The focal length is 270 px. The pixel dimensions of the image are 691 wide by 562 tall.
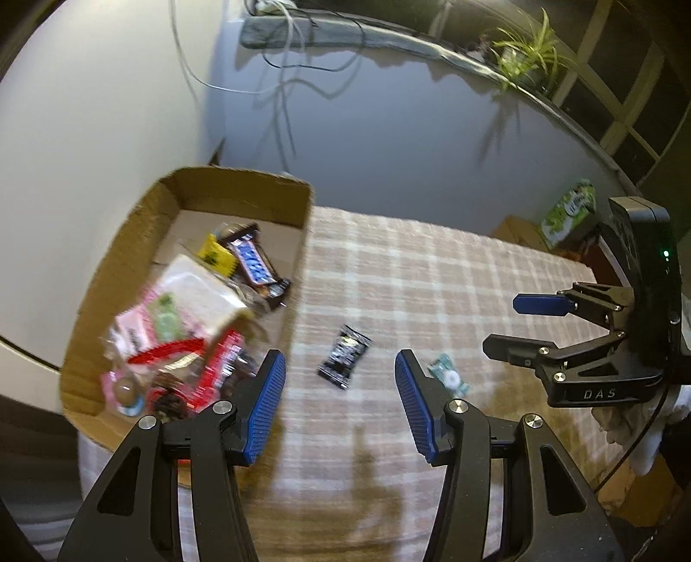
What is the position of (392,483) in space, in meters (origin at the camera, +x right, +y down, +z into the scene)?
(0.043, 0.161, 0.174)

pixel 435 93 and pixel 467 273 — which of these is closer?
pixel 467 273

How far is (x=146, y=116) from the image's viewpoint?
0.734 feet

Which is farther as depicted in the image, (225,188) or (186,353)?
(225,188)

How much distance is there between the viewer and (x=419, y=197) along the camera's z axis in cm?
76.2

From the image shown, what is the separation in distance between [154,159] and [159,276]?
24.4 centimetres

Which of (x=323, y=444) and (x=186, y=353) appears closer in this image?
(x=186, y=353)

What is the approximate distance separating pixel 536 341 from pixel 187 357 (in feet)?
0.710

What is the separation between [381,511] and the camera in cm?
15.9

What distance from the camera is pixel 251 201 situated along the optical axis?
25.9cm

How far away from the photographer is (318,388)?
208 mm

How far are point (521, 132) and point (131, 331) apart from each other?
890mm

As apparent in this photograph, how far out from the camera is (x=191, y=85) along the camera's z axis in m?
0.307

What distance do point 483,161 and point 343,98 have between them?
1.434ft

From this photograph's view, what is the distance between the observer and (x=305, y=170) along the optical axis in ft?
2.223

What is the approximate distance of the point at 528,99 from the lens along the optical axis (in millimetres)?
425

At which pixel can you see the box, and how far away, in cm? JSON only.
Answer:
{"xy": [241, 190], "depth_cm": 24.8}

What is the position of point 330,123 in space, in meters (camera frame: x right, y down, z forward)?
(-0.023, -0.397, 0.556)
